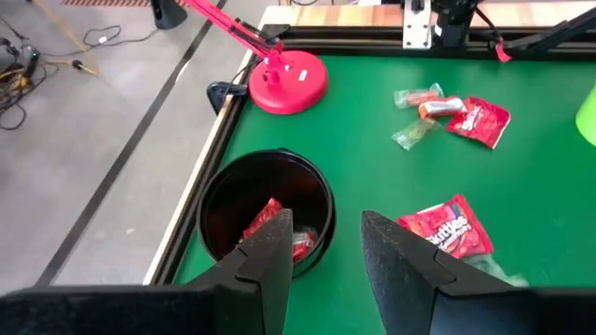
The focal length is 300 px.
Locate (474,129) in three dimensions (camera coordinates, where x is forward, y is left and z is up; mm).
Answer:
(462, -268, 63)

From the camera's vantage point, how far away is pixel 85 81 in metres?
2.11

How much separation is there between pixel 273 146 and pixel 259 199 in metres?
0.12

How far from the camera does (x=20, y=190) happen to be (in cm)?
166.3

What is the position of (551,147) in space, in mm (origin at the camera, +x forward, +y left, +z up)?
(434, -366, 34)

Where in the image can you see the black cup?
[265,219]

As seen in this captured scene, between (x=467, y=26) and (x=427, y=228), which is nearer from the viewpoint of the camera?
(x=427, y=228)

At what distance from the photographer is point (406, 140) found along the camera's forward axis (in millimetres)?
474

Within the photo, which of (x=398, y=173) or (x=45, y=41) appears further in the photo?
(x=45, y=41)

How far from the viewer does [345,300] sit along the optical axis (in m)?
0.37

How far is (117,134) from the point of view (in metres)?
1.79

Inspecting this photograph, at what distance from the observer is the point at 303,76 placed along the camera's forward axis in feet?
1.79

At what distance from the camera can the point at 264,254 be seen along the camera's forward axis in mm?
71

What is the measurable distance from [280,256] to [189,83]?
2.09 metres

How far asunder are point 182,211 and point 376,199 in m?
0.29

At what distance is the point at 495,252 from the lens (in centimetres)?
37.0

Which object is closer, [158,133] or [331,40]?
[331,40]

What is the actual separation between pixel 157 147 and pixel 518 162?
5.514ft
